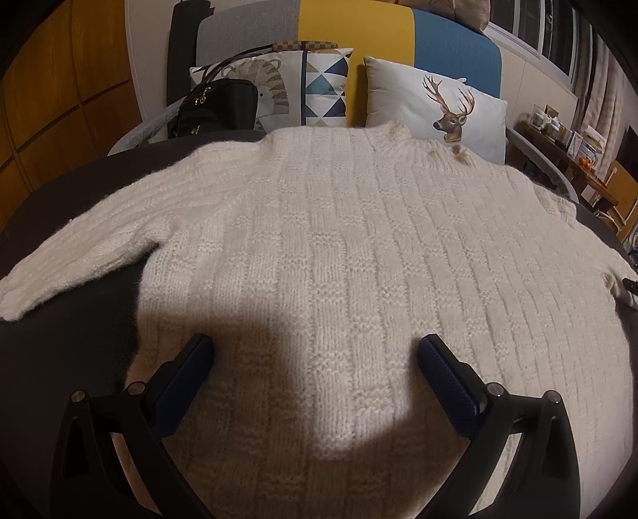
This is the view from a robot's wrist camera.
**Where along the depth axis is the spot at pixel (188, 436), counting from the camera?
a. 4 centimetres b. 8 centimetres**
b. 8 centimetres

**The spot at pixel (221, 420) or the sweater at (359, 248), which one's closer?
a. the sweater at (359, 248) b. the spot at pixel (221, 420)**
b. the spot at pixel (221, 420)

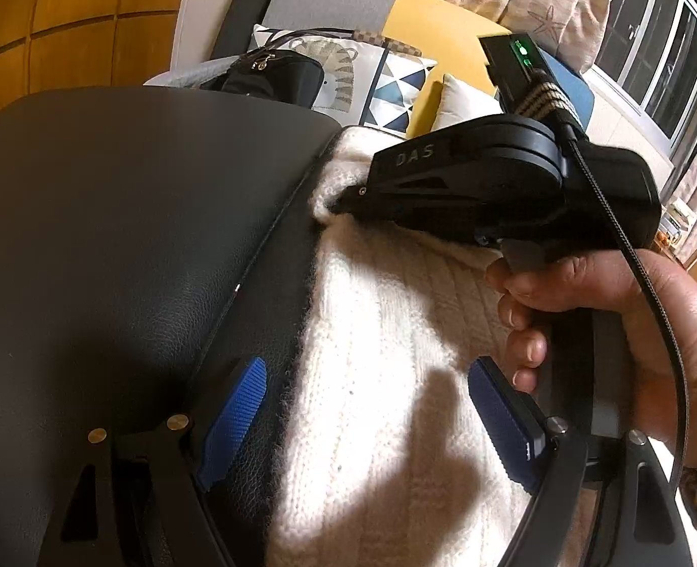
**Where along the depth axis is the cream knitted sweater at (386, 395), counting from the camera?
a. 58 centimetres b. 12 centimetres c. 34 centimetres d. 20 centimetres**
b. 12 centimetres

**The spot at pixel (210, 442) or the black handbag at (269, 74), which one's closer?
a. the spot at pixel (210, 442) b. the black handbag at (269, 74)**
a. the spot at pixel (210, 442)

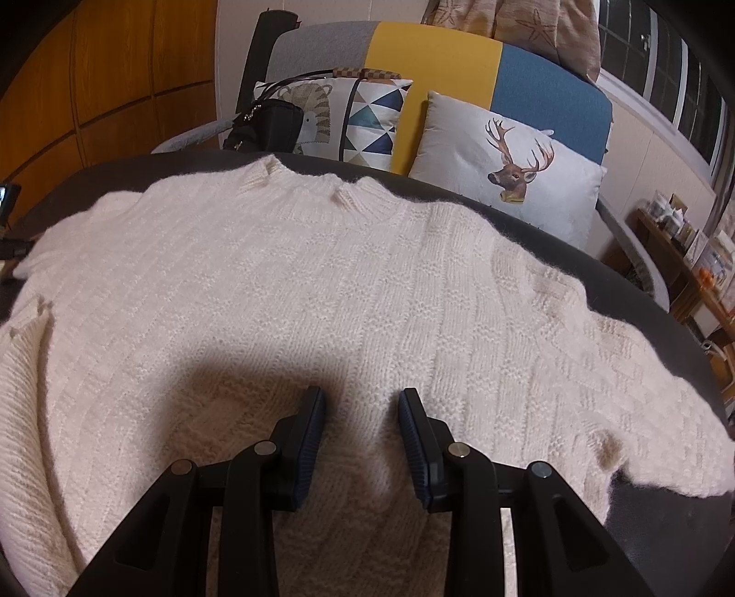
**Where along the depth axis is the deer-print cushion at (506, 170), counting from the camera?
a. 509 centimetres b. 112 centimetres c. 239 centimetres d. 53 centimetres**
d. 53 centimetres

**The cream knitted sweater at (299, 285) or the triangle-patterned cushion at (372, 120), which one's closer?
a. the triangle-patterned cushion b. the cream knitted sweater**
b. the cream knitted sweater

